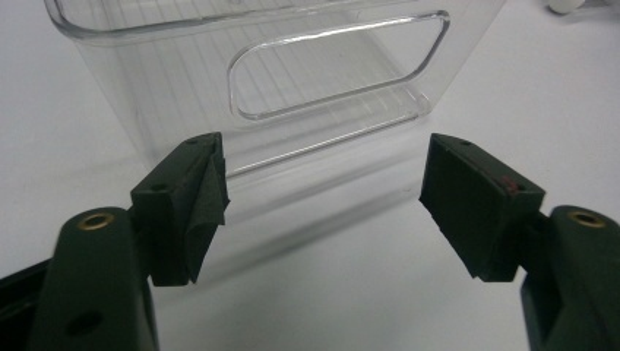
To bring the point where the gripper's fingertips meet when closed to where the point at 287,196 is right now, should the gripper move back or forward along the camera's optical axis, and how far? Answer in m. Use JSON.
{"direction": "forward", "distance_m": 0.040}

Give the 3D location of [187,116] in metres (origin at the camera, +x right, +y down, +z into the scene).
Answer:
(-0.042, -0.021, 0.109)

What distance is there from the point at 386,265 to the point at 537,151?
124 mm

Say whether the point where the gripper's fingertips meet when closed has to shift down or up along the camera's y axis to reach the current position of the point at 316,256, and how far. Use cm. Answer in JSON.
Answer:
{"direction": "down", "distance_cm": 3.9}

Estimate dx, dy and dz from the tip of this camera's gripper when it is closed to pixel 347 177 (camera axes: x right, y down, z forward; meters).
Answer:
(0.014, 0.005, 0.050)

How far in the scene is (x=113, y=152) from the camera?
0.477 feet

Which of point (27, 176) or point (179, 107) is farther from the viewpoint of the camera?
point (27, 176)

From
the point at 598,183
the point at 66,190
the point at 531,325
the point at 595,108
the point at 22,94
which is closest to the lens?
the point at 531,325

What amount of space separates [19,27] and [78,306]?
203 mm

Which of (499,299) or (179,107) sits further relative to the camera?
(499,299)

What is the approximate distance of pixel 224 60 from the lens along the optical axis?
93mm

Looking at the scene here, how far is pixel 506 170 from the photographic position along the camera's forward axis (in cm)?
8.1

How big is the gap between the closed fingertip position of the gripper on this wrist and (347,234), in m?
0.048

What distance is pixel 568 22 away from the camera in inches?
10.68

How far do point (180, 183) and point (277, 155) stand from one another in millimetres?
85

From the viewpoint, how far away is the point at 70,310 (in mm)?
51

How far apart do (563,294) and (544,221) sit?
0.80 inches

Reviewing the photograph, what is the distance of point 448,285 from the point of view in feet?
0.451

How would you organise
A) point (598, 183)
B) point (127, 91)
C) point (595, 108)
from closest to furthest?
point (127, 91)
point (598, 183)
point (595, 108)

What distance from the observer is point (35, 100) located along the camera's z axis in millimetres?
153

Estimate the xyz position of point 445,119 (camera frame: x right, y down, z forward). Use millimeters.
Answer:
(80, -34, 188)

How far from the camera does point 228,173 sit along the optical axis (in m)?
0.149

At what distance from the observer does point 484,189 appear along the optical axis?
3.09 inches

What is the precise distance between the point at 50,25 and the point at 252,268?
183 millimetres

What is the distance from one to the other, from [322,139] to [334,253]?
0.060m

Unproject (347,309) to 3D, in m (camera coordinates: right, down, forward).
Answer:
(0.015, 0.053, 0.127)

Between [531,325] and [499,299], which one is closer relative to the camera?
[531,325]
